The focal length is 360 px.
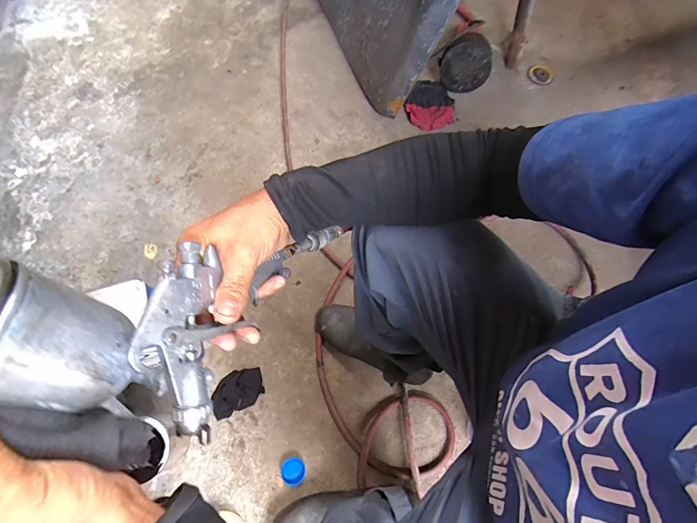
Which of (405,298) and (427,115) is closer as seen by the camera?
(405,298)

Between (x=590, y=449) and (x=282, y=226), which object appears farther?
(x=282, y=226)

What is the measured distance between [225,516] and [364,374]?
1.151 ft

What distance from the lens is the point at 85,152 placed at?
85.4 cm

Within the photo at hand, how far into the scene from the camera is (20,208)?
0.80 metres

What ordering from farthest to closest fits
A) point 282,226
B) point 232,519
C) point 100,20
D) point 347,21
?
point 100,20 → point 347,21 → point 232,519 → point 282,226

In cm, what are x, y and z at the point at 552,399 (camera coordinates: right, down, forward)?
(14.3, 9.7, 25.0)

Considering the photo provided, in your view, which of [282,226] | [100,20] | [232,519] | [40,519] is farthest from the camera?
[100,20]

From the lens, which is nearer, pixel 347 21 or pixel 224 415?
pixel 224 415

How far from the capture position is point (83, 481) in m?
0.20

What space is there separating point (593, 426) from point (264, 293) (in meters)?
0.26

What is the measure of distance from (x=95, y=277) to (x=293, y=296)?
42.7 cm

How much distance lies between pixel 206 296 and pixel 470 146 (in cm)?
25.0

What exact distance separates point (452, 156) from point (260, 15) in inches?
38.18

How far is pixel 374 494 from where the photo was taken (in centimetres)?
51.9

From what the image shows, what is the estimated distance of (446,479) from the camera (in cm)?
39.8

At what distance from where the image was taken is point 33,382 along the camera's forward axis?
20.1 centimetres

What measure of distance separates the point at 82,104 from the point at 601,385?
1161 millimetres

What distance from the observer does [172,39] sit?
960 millimetres

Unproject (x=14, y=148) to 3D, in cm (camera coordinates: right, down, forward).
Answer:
(-79.0, -26.8, 84.2)

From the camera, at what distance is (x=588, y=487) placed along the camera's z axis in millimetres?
203

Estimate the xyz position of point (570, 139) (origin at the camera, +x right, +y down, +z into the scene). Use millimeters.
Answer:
(152, -84, 244)

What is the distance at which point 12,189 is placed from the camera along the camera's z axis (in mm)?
814
